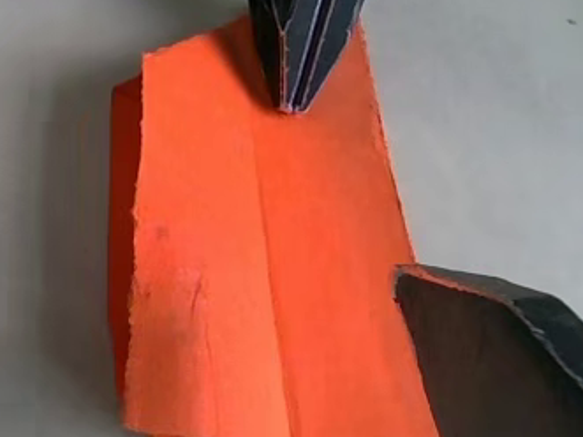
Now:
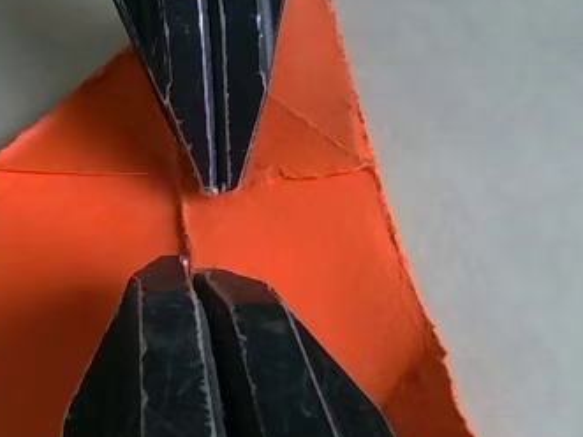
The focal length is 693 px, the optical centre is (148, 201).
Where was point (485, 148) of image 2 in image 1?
[439, 178]
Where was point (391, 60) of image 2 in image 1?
[381, 104]
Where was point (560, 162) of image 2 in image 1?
[486, 198]
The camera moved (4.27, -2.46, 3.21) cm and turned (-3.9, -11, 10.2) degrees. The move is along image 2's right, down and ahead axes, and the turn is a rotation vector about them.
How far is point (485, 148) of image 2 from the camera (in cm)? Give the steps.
Same point in image 1: (439, 178)
Lens distortion: small
Without the rotation = (439, 178) rotated by (3.9, 11, -10.2) degrees = (599, 56)
Parallax in x = 599 - 485 = 114 px
Pixels from centre = 599 - 148 = 451 px
Depth = (focal length * move right - pixels from centre * move ahead) / parallax = (693 * 4.27 - 451 * 3.21) / 114 = (2959.11 - 1447.71) / 114 = 1511.4 / 114 = 13.3 cm
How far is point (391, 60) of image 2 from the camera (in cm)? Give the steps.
Same point in image 1: (381, 104)
Lens distortion: small
Without the rotation = (381, 104) rotated by (3.9, 11, -10.2) degrees = (517, -12)
Parallax in x = 517 - 391 = 126 px
Pixels from centre = 517 - 148 = 369 px
Depth = (focal length * move right - pixels from centre * move ahead) / parallax = (693 * 4.27 - 369 * 3.21) / 126 = (2959.11 - 1184.49) / 126 = 1774.62 / 126 = 14.1 cm
